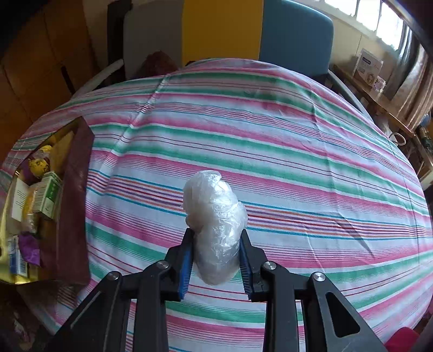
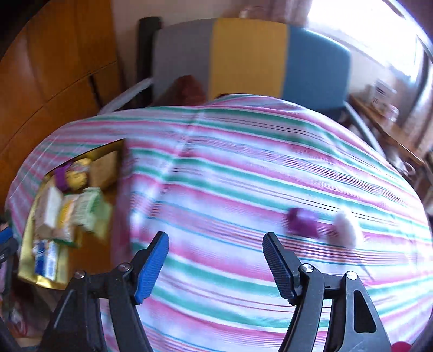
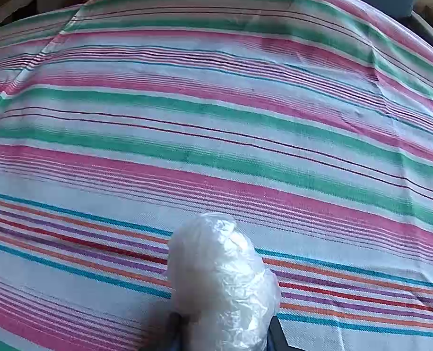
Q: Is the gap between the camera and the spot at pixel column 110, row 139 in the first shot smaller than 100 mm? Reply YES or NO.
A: NO
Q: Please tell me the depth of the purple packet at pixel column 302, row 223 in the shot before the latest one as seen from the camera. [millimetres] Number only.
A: 206
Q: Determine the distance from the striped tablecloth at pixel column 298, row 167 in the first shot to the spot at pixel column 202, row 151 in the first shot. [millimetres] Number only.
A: 144
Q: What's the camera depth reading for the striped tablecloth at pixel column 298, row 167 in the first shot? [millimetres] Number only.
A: 227
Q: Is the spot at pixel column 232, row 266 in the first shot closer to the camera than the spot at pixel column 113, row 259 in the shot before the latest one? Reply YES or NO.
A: YES
